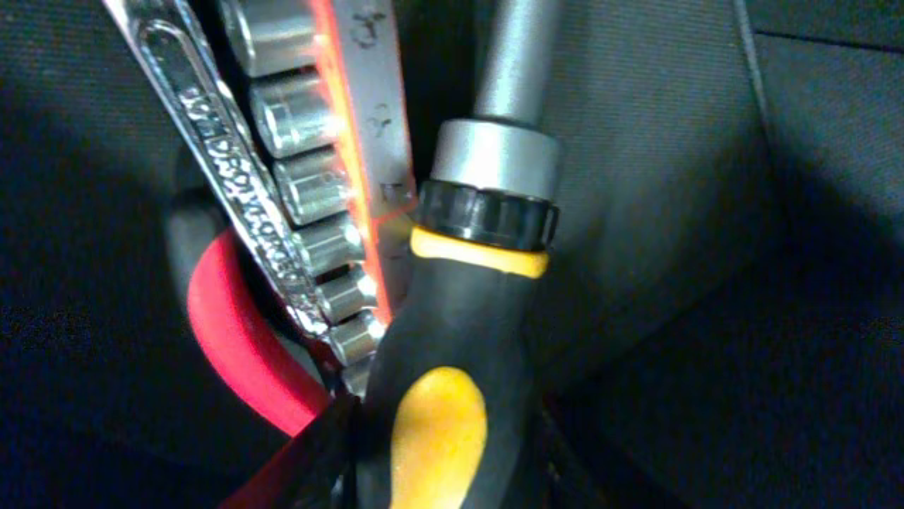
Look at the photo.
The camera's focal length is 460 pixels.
### How far left or right, up or down, and forward or back must the fingertips move to reach the screwdriver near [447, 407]?
left 0.0 cm, up 1.7 cm, back 1.5 cm

